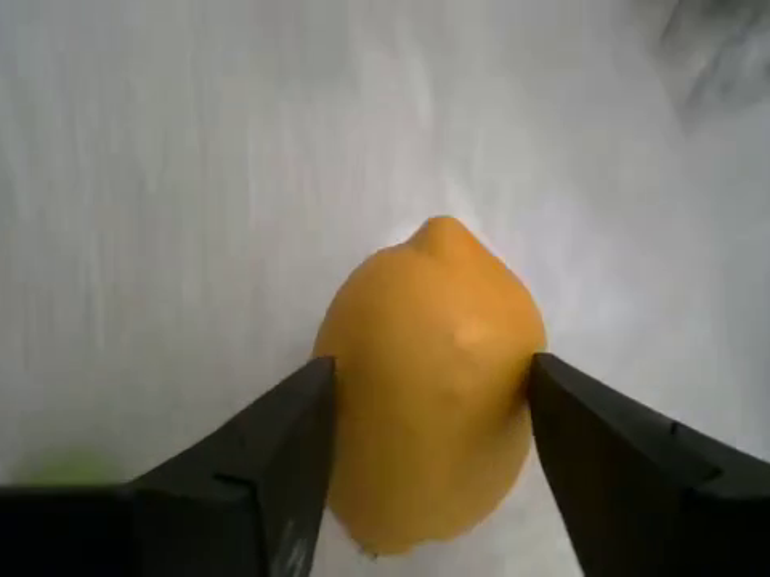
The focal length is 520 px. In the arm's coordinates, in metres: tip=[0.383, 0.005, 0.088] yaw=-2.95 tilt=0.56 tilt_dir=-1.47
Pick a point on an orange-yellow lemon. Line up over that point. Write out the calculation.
Orange-yellow lemon: at (430, 382)
Where the gripper would land: (430, 378)
Error right in the picture ~ -0.001 m
Error up in the picture ~ -0.001 m
Picture right, in the arm's axes = (cos(yaw), sin(yaw)) = (cos(-2.95), sin(-2.95)) = (-0.982, -0.190)
Picture up, in the arm's axes = (-sin(yaw), cos(yaw)) = (0.190, -0.982)
Move = error right * picture right + error up * picture up = -0.001 * (-0.982, -0.190) + (-0.001) * (0.190, -0.982) = (0.001, 0.001) m
New position = tip + move = (0.383, 0.005) + (0.001, 0.001) = (0.384, 0.006) m
Length of the move = sqrt(0.001**2 + 0.001**2) = 0.001 m
Lined up before the move (within 0.02 m)? 0.001 < 0.02, so yes
